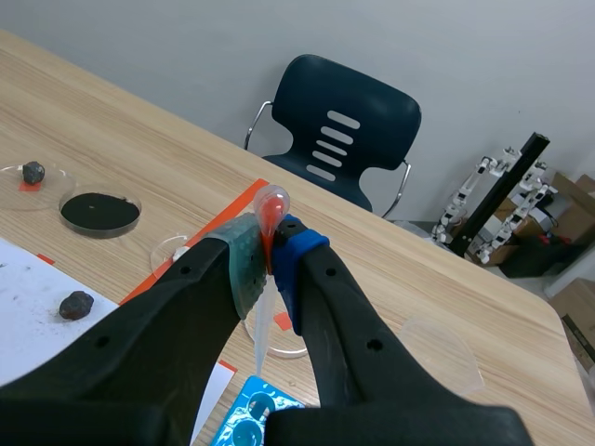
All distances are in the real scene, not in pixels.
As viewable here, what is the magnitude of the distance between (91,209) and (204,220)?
0.134 meters

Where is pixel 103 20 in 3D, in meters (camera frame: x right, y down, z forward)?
(-0.565, -0.568, 1.016)

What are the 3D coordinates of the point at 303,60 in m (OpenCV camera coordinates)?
(0.001, -0.478, 1.079)

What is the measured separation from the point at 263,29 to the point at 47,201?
3.061 feet

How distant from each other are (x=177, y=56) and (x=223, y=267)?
1213 millimetres

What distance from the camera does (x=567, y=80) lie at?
4.982 ft

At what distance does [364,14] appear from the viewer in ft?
3.865

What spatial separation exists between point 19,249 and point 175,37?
3.049 feet

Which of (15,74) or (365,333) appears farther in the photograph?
(15,74)

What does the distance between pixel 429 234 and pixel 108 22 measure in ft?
5.380

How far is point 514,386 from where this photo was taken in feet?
1.452

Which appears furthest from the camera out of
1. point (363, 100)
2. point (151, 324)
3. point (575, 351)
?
point (575, 351)

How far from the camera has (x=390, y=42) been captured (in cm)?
127.0

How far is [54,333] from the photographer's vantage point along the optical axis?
0.315 m

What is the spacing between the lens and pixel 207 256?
0.091m

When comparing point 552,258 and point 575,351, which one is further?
point 552,258

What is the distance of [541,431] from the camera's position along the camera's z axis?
1.329 ft

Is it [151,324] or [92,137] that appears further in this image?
[92,137]

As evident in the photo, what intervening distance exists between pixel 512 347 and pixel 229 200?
1.470 ft

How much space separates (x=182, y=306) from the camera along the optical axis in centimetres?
7.4

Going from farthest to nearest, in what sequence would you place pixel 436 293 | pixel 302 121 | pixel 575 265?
1. pixel 575 265
2. pixel 302 121
3. pixel 436 293

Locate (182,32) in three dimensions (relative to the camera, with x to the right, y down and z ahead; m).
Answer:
(-0.361, -0.564, 1.079)

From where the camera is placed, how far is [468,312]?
519 mm
